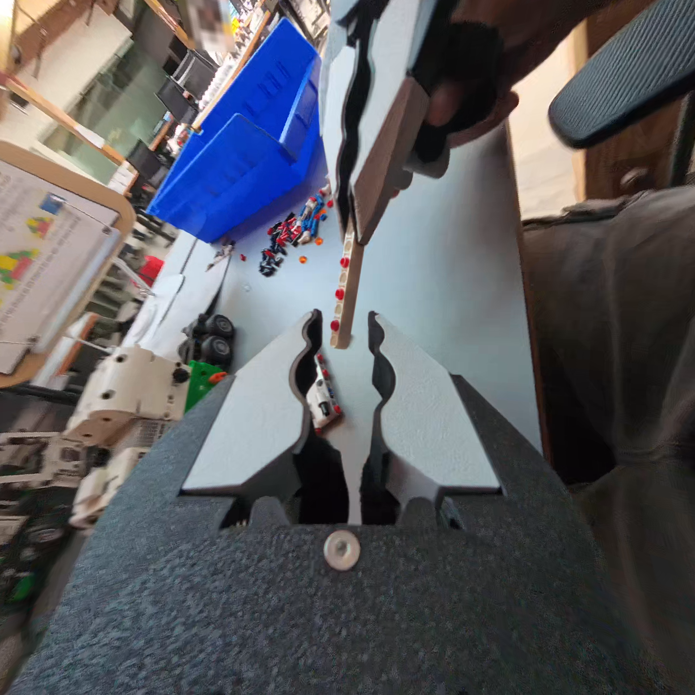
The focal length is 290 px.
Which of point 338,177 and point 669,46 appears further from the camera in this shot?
point 669,46

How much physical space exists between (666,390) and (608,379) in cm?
3.7

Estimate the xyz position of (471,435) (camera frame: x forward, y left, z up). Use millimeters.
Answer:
(75, -32, -23)

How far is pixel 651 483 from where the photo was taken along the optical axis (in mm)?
207

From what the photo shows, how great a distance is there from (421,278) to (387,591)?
182 mm

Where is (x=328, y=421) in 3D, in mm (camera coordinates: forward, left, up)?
(192, 13, -49)

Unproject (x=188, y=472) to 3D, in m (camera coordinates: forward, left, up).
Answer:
(0.066, 0.036, -0.028)

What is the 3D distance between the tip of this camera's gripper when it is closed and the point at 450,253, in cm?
9.2

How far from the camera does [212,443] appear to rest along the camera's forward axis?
73 millimetres

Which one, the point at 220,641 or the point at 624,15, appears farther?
the point at 624,15

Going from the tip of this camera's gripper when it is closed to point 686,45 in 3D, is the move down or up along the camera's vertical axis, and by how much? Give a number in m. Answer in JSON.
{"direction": "up", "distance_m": 0.184}

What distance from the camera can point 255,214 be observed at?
1.514 feet

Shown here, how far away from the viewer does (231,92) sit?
0.479 metres

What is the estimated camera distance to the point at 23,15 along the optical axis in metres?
4.419

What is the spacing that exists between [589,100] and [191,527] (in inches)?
14.26

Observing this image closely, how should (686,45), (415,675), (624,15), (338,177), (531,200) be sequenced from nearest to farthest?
(415,675) → (338,177) → (686,45) → (624,15) → (531,200)

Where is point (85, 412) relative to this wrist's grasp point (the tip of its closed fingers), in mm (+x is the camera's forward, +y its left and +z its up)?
(59, 190, -62)

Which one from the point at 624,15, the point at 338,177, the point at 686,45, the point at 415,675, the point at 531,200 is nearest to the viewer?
the point at 415,675

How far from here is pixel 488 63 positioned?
0.130m

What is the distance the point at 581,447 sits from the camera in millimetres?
282

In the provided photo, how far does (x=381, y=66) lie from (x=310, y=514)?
21.9 cm

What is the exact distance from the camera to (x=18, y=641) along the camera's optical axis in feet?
1.057

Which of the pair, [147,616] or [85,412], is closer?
[147,616]

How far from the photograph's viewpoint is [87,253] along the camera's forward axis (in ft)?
1.446

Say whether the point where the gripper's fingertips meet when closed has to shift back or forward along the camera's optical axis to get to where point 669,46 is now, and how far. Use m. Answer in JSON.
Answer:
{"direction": "forward", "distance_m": 0.046}

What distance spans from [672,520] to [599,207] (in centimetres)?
28.0

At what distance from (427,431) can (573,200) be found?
118.6cm
